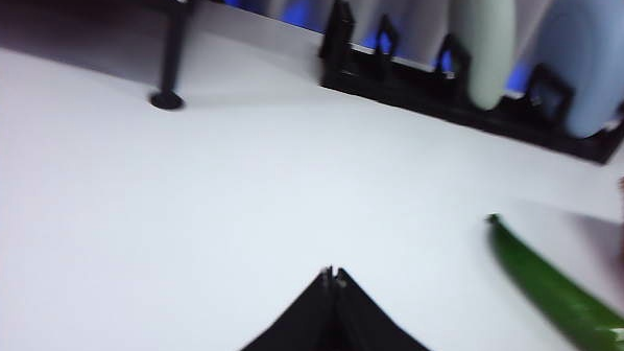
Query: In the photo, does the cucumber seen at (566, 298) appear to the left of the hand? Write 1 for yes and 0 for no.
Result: 0
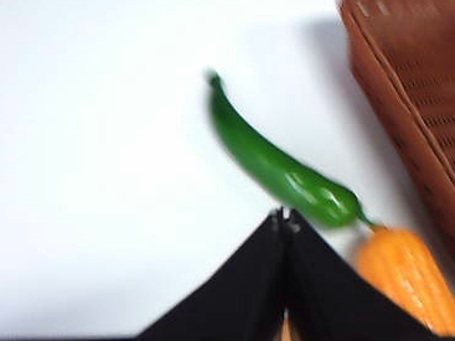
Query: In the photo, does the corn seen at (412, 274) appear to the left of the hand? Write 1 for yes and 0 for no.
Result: 0
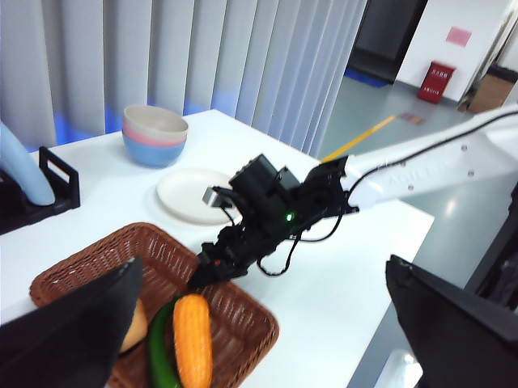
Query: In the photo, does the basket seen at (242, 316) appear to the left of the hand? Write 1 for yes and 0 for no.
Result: 1
